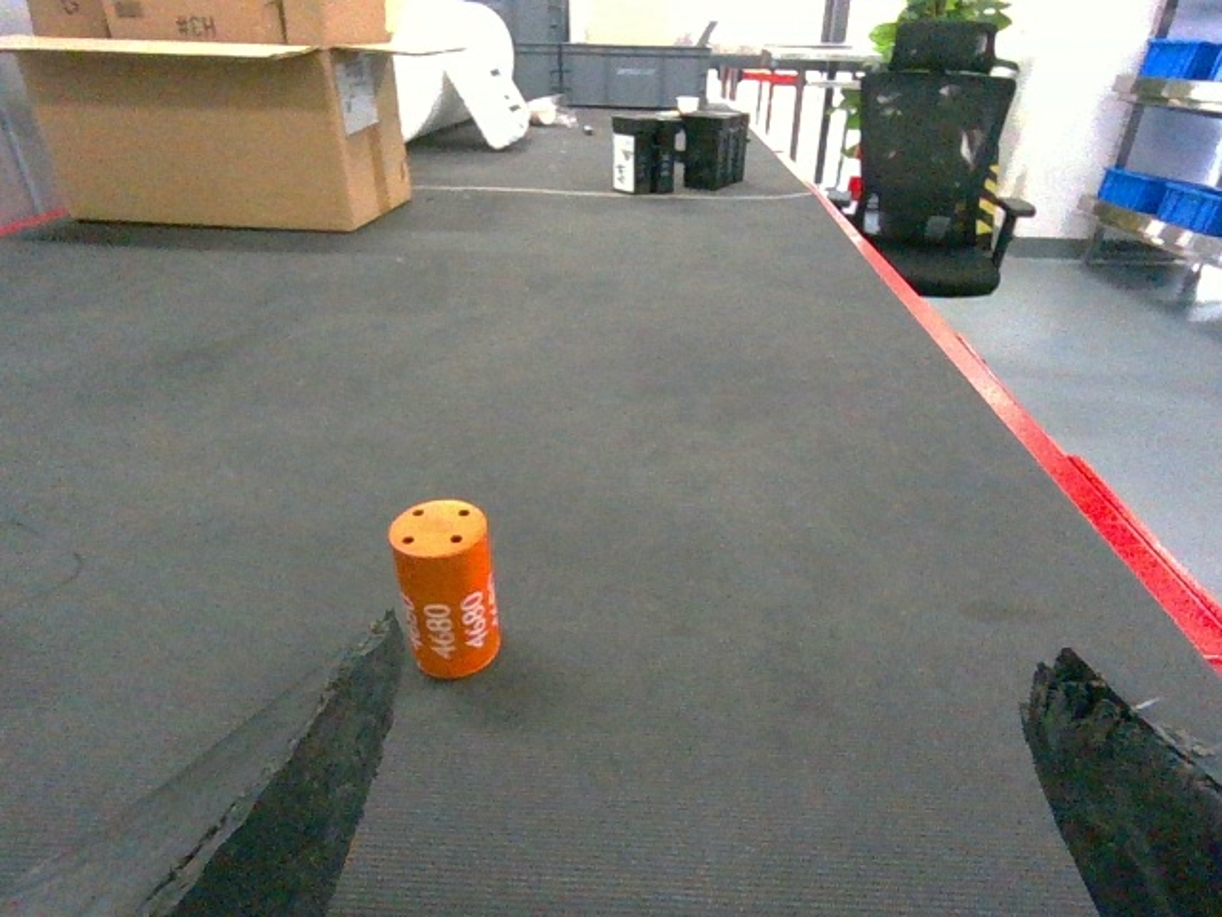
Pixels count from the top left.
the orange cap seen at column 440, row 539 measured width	42 millimeters
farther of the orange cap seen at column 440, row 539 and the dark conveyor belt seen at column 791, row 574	the dark conveyor belt
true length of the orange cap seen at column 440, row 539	89 millimeters
